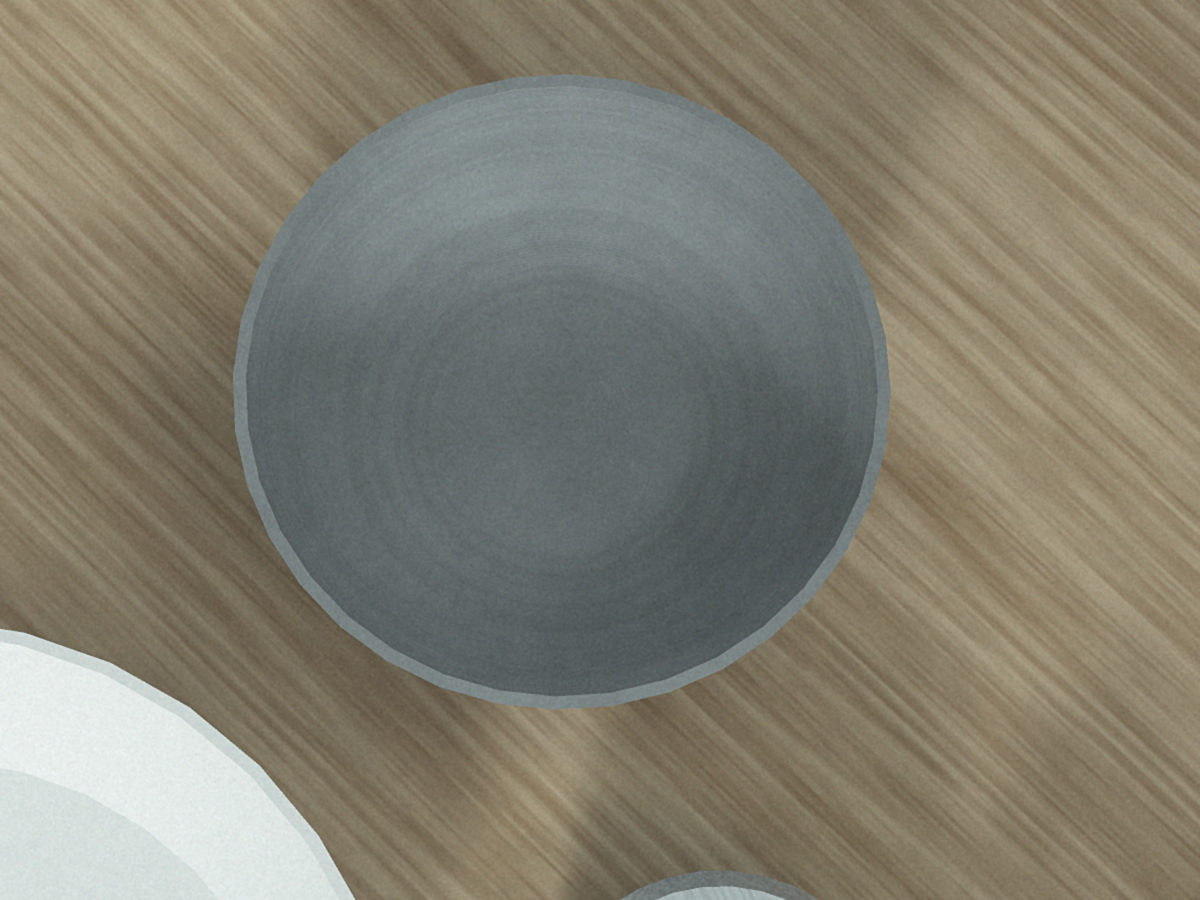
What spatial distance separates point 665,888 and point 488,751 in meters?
0.064

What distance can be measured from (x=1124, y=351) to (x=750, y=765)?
0.141 metres

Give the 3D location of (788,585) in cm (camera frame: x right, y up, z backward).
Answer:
(4.4, -3.2, -68.8)

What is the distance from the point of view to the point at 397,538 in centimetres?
71.5

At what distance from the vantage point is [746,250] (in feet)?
2.370

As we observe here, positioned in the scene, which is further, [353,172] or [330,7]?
[330,7]

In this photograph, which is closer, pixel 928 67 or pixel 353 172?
pixel 353 172

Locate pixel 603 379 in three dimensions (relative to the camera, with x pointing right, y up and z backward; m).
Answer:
(0.001, 0.017, -0.732)

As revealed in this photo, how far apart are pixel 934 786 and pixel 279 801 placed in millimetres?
160

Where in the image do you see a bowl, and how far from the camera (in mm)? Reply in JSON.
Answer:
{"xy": [561, 391], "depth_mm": 731}

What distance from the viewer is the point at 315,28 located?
2.486ft

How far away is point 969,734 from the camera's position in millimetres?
716

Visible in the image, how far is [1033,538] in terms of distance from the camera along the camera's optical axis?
72.8 centimetres

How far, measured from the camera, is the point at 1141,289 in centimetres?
74.4

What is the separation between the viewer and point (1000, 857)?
0.709 meters

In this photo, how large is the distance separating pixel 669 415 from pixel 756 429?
22 millimetres

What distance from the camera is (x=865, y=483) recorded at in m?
0.684
